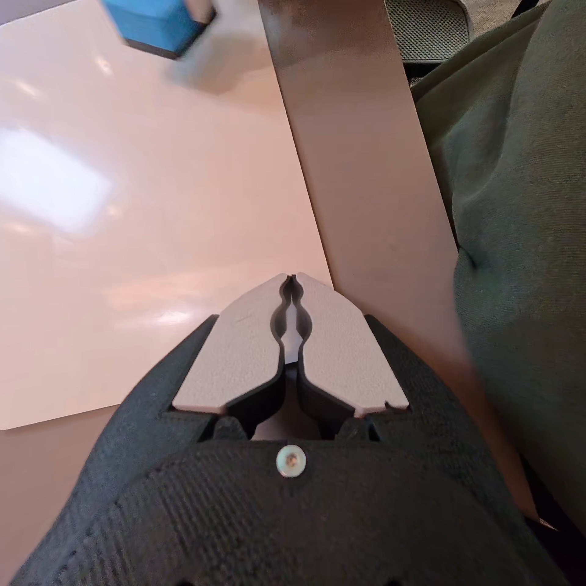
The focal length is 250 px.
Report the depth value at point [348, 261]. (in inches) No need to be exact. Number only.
6
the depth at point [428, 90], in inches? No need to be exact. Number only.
7
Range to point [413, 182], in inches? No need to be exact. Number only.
6
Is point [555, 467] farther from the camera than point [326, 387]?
yes
